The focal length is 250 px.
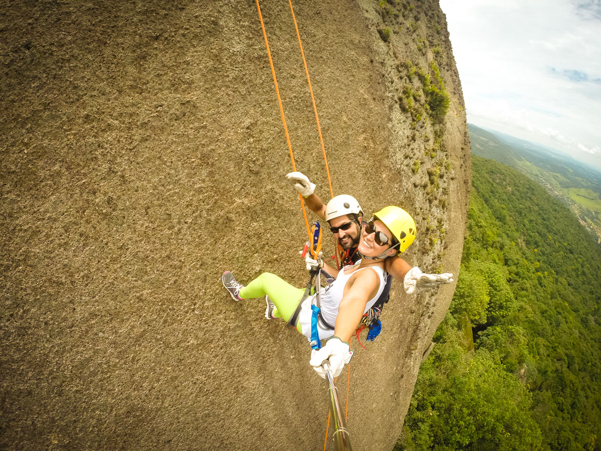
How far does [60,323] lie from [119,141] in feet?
8.64

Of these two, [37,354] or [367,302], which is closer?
[367,302]

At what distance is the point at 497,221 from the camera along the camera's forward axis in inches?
1697

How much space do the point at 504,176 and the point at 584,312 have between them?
1321 inches

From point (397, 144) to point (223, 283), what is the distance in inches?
229

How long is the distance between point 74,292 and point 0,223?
118 centimetres

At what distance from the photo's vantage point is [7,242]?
312cm

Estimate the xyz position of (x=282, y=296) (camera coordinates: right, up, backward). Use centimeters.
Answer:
(-25, -98, -344)

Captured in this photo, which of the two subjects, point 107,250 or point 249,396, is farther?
point 249,396

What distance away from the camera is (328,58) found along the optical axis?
223 inches

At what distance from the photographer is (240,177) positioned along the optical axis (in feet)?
14.4

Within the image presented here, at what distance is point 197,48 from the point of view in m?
4.04

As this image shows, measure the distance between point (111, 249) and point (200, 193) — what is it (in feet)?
4.82

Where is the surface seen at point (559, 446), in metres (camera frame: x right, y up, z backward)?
(30.57, -26.08, -29.36)

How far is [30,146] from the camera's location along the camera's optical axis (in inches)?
125

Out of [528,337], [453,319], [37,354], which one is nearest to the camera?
[37,354]

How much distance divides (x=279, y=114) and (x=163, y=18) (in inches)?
87.5

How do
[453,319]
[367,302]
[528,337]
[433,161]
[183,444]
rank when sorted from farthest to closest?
[528,337]
[453,319]
[433,161]
[183,444]
[367,302]

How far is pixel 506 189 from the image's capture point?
2232 inches

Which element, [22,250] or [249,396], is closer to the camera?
[22,250]

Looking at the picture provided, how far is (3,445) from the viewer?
323 centimetres

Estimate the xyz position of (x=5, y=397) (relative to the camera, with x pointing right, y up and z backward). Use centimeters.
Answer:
(-380, -221, -320)

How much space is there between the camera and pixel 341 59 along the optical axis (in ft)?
19.3
